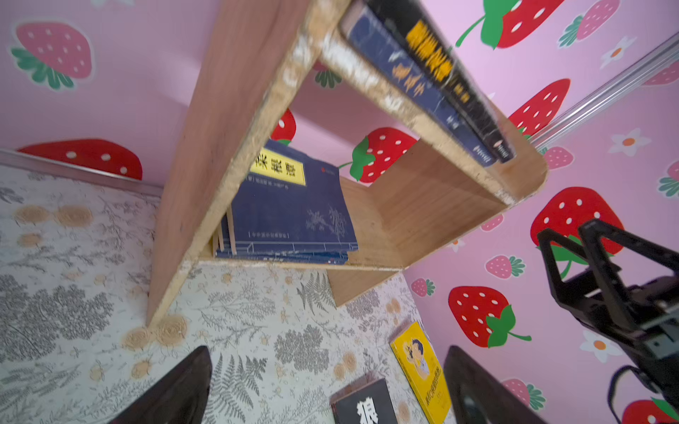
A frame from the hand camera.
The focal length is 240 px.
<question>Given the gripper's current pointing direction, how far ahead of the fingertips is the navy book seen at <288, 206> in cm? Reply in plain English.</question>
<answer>Something like 19.2 centimetres.</answer>
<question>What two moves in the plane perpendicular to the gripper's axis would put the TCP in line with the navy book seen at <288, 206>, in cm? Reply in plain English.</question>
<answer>Move the gripper 5.0 centimetres to the left and 2.5 centimetres down.</answer>
